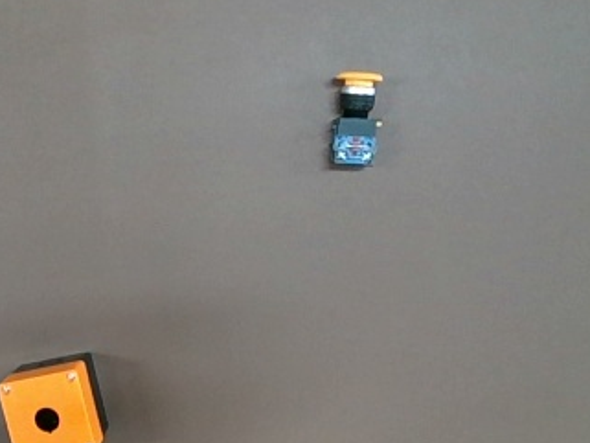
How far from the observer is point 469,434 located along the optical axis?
2.209 ft

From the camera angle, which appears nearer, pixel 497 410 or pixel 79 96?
pixel 79 96

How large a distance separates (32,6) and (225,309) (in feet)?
1.043

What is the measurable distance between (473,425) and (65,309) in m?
0.393

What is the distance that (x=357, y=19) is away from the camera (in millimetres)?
636

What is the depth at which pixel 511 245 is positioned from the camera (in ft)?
2.174

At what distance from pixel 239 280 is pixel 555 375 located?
0.993 feet

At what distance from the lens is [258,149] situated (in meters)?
0.638

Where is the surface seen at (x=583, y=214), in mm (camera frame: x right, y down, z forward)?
(252, -5, 665)

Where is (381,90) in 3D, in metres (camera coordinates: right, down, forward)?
(0.073, -0.112, 0.643)

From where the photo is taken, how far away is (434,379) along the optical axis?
0.667 meters

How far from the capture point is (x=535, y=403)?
67.6 centimetres

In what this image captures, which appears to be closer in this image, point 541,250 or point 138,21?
point 138,21

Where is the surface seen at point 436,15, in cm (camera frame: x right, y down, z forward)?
(11.8, -17.5, 64.2)

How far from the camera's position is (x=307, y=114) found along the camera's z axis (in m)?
0.639

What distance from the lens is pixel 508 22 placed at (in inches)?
25.48

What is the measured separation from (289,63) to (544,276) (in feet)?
0.974

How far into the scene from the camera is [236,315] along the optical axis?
64.7 cm

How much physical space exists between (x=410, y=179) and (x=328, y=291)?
12.3cm

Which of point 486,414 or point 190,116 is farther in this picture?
point 486,414

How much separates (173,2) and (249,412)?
37.5cm
